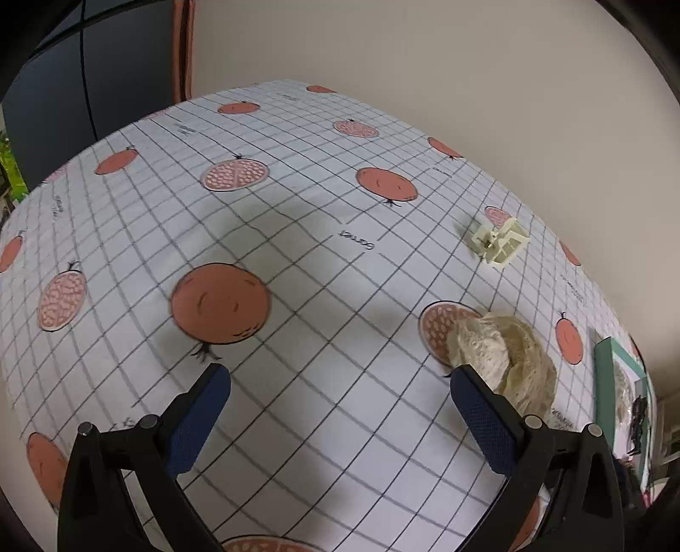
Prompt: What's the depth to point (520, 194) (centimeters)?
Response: Approx. 34.7 centimetres.

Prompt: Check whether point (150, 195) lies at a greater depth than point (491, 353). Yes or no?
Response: Yes.

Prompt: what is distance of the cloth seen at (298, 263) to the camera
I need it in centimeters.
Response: Approx. 18.8 centimetres.

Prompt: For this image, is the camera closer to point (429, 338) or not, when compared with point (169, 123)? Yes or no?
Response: Yes.

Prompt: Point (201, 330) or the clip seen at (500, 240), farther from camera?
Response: The clip seen at (500, 240).

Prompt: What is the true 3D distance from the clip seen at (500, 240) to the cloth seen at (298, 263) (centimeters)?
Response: Approx. 18.0 centimetres.

